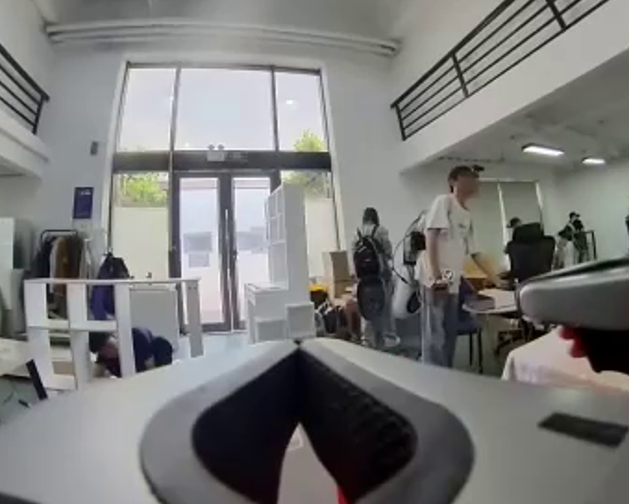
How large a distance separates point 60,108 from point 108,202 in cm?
149.5

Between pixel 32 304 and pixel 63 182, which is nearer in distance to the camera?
pixel 32 304

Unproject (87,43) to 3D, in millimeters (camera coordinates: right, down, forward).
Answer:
(-3069, -2725, 2374)

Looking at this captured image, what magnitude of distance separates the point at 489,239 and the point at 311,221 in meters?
2.985

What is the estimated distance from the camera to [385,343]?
2800 mm

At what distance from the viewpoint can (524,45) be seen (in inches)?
80.33

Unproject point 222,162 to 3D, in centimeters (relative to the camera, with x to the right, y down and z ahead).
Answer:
(-124.4, -120.8, 351.0)

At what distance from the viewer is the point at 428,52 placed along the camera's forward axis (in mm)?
3193

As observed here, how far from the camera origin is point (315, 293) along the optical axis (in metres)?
3.519

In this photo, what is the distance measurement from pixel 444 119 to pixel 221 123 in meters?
3.068

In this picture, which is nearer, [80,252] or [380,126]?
[80,252]

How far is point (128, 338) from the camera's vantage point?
144.0 centimetres

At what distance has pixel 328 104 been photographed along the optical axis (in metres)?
3.773

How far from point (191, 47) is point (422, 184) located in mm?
4093

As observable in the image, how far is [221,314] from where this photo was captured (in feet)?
11.534

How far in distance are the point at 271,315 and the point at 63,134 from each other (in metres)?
3.374

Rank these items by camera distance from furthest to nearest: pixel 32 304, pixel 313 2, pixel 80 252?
pixel 313 2 > pixel 80 252 > pixel 32 304

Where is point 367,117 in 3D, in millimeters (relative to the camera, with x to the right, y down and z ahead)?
(850, -2037, 3947)

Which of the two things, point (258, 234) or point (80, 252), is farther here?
point (258, 234)

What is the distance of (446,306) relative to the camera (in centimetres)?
203.4

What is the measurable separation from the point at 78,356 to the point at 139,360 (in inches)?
16.93

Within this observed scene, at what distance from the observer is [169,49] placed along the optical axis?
2944mm

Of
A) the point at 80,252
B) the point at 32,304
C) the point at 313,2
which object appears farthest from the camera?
the point at 313,2
